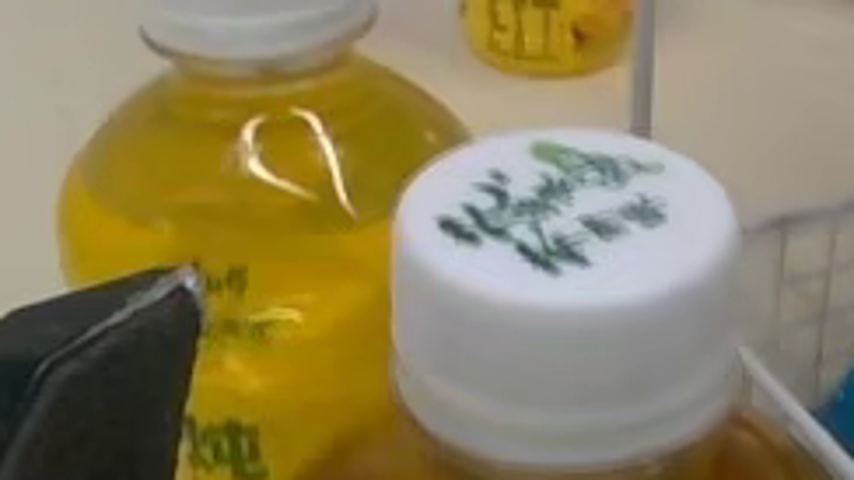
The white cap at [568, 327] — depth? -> About 4.3 inches.
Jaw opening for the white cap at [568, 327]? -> About 1.1 inches.
